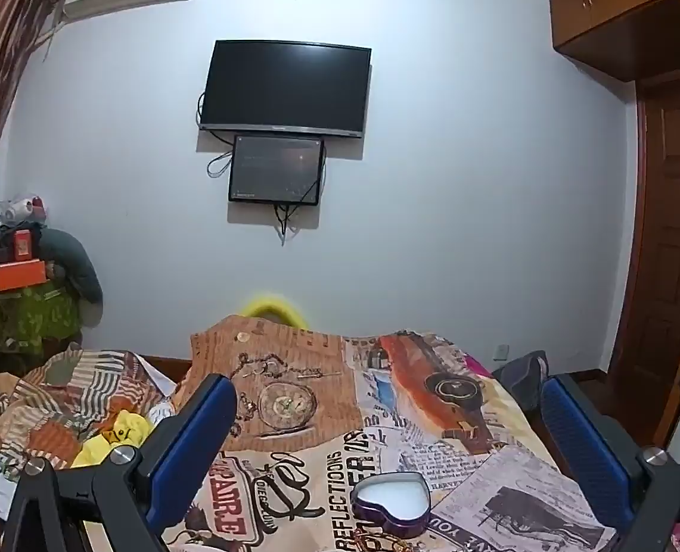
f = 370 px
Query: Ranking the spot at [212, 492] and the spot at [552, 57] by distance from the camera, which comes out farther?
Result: Comparing how far the spot at [212, 492] and the spot at [552, 57] are from the camera, the farther is the spot at [552, 57].
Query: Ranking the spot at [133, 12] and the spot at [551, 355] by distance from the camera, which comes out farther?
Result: Comparing how far the spot at [133, 12] and the spot at [551, 355] are from the camera, the farther is the spot at [551, 355].
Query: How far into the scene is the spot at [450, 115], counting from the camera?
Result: Along the camera's viewing axis, the spot at [450, 115] is 5.2 feet out.
